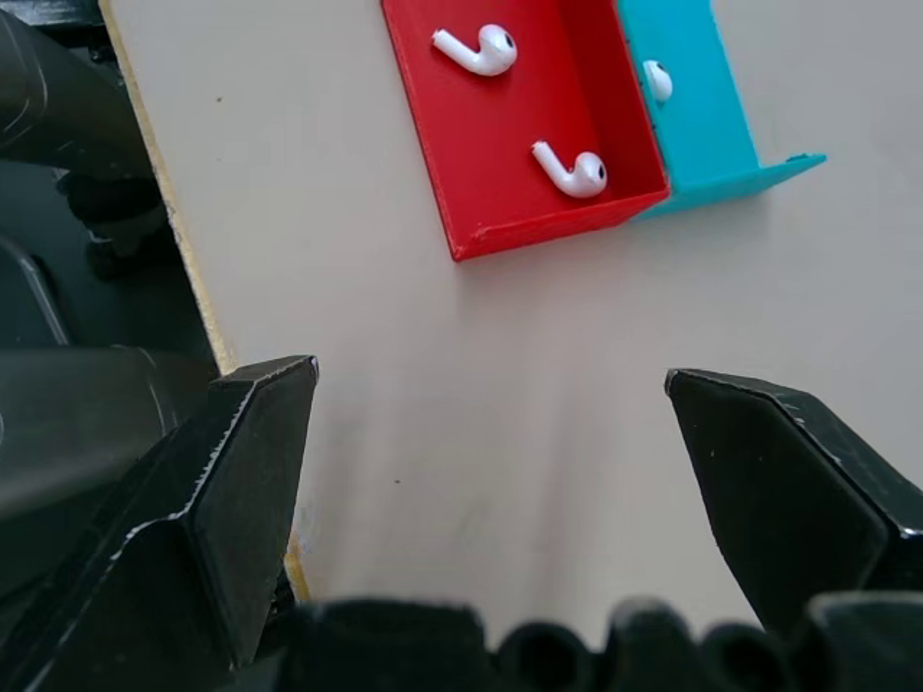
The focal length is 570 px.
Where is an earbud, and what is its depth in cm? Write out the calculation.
Pixel: (498, 54)
Edges: (444, 54), (514, 48)
Size in pixels = √((514 − 444)² + (54 − 48)²) = 70 px
Actual size ≈ 2.6 cm
Distance = focal length × actual size / size in pixels = 570 × 2.6 / 70 = 21.2 cm
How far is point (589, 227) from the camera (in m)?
0.211
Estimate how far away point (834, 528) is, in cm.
6.4
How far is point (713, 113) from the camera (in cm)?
23.9
